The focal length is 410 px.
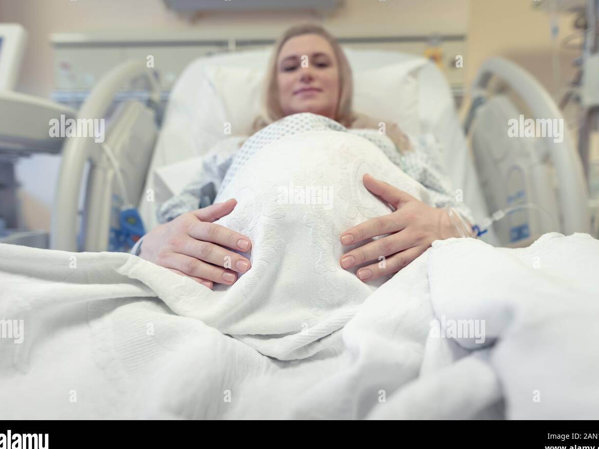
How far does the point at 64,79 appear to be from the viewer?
6.20ft

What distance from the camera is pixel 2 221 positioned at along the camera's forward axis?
1468 millimetres

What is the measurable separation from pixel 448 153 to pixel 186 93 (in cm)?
100

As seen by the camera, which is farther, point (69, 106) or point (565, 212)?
point (69, 106)

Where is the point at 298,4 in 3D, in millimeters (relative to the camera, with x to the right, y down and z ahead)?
(-2, -1030, 1907)

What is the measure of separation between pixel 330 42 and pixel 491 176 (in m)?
0.70

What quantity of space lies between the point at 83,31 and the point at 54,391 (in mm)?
2105

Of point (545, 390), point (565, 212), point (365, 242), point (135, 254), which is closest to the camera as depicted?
point (545, 390)

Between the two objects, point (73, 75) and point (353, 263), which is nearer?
point (353, 263)

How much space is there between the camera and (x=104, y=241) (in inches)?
42.5

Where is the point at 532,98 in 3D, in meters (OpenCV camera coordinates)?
(0.66, -0.35, 1.14)

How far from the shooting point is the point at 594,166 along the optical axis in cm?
192

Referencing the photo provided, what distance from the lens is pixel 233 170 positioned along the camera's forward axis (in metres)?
0.89

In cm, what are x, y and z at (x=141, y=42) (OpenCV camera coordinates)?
(-71, -82, 185)

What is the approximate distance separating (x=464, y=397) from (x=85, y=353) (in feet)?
1.35

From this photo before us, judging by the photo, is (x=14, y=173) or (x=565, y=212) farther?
(x=14, y=173)

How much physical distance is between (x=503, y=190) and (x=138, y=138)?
3.96 feet

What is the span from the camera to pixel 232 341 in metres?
0.49

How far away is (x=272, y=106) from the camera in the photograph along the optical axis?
4.02 feet

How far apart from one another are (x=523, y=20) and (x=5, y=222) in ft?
8.47

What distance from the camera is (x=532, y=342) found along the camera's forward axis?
1.11ft

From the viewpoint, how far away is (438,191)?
97cm

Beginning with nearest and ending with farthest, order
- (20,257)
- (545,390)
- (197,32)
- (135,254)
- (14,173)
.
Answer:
(545,390)
(20,257)
(135,254)
(14,173)
(197,32)
